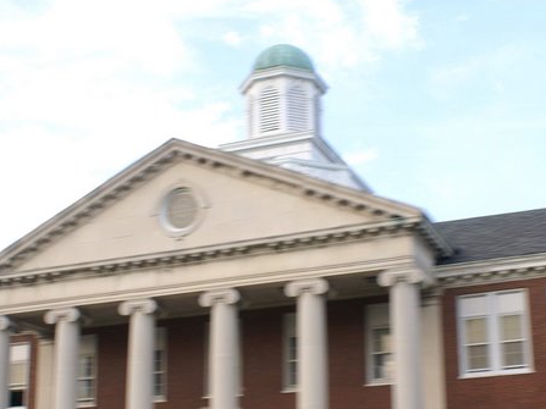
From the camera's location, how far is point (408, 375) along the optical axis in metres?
30.3

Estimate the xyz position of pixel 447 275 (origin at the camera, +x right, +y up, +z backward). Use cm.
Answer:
(552, -224, -3367)

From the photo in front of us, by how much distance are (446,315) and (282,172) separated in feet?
22.6

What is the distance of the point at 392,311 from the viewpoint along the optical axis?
31.5 meters

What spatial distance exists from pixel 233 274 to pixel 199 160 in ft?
13.4

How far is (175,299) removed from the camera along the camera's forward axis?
116 feet

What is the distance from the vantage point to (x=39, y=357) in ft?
131

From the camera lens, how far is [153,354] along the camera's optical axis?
35.4 meters

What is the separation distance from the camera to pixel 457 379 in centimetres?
3310

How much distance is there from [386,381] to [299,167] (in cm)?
1623

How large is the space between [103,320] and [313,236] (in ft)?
33.7

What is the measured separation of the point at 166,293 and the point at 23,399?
8976 mm

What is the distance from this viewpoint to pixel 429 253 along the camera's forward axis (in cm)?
3345

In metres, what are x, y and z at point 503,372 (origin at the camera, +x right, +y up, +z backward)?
(7.11, -5.19, -32.60)

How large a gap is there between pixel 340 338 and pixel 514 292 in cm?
591

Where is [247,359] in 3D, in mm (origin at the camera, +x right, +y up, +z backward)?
(-873, -5293, -36405)

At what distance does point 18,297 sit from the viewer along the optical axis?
37069 millimetres

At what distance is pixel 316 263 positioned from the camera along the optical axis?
106 ft
